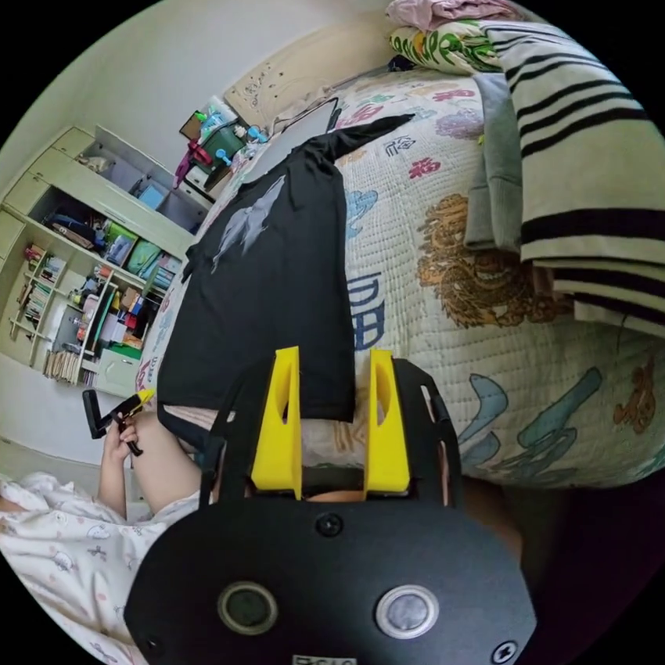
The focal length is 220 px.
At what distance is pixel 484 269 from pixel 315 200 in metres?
0.315

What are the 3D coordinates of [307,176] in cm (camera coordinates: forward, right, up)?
(43.4, -5.7, 35.3)

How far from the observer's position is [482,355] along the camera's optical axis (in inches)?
6.17

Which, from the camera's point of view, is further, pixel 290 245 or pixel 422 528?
pixel 290 245

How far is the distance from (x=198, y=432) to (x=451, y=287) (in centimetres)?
46.5

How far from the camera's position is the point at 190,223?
2818mm

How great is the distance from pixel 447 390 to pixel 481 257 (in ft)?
0.447

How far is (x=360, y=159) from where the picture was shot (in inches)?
15.37

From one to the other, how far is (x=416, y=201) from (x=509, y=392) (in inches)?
10.36

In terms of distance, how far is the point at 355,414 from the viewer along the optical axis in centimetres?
20.7

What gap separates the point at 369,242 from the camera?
0.922 feet

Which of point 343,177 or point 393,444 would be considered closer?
point 393,444

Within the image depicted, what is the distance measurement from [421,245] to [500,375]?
0.163 m

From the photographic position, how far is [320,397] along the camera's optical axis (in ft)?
0.741

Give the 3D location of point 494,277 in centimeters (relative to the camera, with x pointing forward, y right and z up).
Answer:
(17.4, 15.1, 5.6)

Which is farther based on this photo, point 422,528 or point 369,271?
point 369,271

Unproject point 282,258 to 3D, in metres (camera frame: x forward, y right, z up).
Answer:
(0.346, -0.080, 0.121)

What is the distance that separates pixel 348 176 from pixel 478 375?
42.3 cm

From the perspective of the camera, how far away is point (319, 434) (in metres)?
0.227

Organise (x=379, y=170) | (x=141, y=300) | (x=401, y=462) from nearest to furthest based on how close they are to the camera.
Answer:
(x=401, y=462)
(x=379, y=170)
(x=141, y=300)

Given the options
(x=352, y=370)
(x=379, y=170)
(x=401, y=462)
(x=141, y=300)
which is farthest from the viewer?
(x=141, y=300)

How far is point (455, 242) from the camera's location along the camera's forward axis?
0.677ft

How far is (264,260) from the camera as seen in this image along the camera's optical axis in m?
0.379
